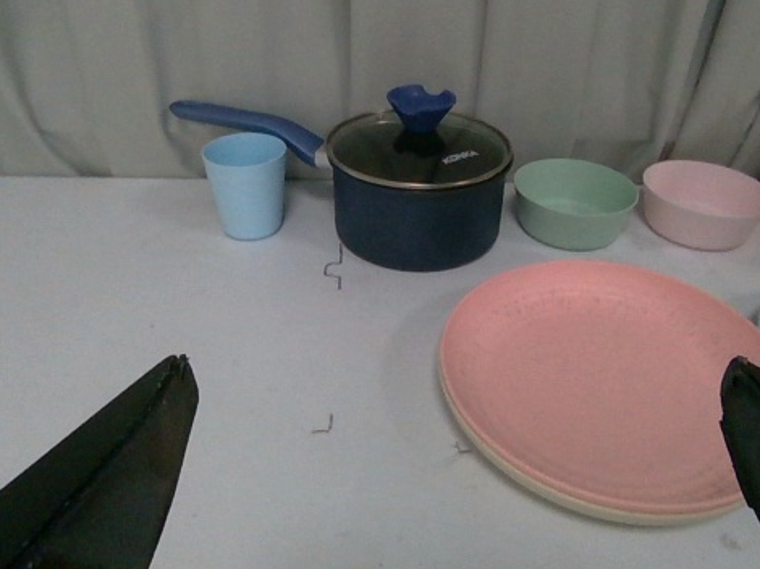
In which lateral direction, left or right, does the pink plate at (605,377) sit relative to the gripper?
Answer: Right
Along the direction of approach, how far does the pink plate lie ahead of the tips? A rough figure will do.
Answer: Approx. 257 mm
How far do you have to raise or lower the gripper, in its own frame, to point straight at the pink plate? A rough figure will do.
Answer: 245 mm down
